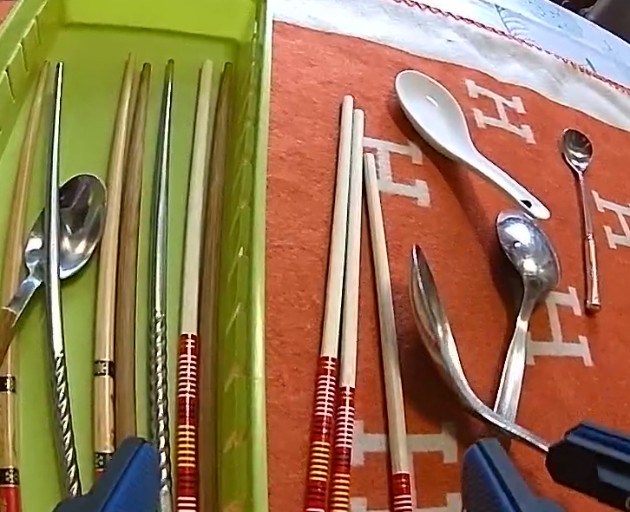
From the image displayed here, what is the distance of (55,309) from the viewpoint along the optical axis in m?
0.165

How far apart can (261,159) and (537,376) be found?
0.503 ft

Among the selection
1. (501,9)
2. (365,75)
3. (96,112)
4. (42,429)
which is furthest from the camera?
(501,9)

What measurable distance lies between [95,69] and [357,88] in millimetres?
142

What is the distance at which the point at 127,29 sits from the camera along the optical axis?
265 mm

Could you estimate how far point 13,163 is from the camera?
200 mm

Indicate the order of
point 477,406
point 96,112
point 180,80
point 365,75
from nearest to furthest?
point 477,406, point 96,112, point 180,80, point 365,75

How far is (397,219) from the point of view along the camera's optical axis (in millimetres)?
246

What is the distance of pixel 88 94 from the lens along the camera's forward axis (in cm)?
23.2

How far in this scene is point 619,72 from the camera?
464mm

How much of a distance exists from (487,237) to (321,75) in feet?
0.414

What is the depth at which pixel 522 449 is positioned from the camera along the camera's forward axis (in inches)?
7.89

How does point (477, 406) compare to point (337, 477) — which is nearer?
point (337, 477)

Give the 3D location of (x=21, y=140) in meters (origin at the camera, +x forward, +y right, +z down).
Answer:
(0.207, -0.129, -0.054)

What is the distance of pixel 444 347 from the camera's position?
20.5 centimetres

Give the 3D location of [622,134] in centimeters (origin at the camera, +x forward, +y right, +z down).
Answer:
(37.7, 25.0, -10.6)

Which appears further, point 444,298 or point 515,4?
point 515,4

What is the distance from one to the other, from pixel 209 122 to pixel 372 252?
96 mm

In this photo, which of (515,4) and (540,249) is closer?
(540,249)

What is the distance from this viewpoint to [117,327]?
173 millimetres

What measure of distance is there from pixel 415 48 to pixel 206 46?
5.58 inches

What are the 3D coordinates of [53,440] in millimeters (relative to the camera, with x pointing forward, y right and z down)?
(150, -85, 58)

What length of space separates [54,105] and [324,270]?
5.40 inches
